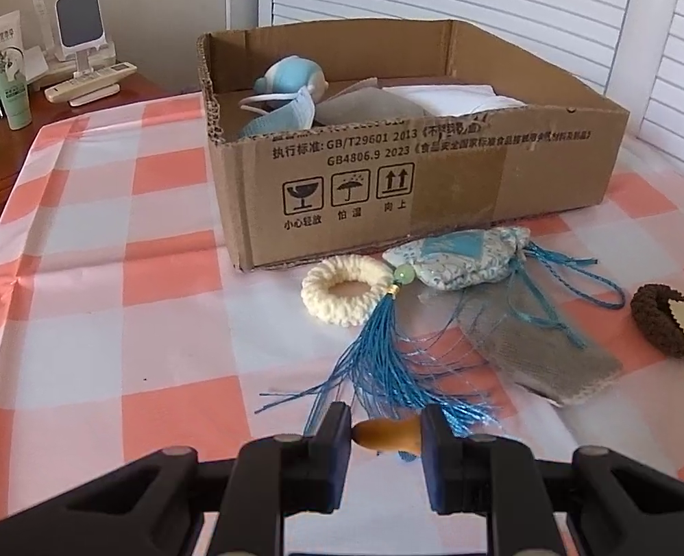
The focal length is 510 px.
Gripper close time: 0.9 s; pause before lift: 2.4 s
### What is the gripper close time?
The gripper close time is 0.9 s.

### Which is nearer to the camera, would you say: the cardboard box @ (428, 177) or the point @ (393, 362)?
the point @ (393, 362)

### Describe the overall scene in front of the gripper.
A table with a red and white checkered cloth holds an open cardboard box with soft items inside. In front of the box lie a cream ring, a blue tassel, a patterned pouch with blue cords and a grey piece of fabric. A dark brown ring-shaped item sits at the right edge, and white slatted panels are in the background.

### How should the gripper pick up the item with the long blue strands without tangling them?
Grip it gently near the top by the green bead and lift slowly so the strands hang free.

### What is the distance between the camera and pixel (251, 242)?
25.4 cm

